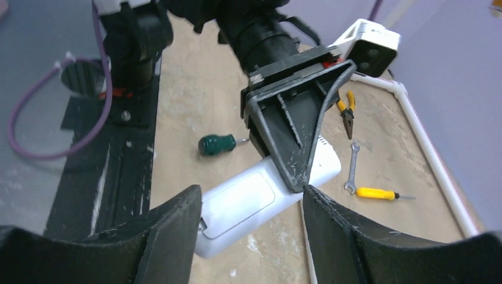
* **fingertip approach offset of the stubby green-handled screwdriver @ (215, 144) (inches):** 7.6
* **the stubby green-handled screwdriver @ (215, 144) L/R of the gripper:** left
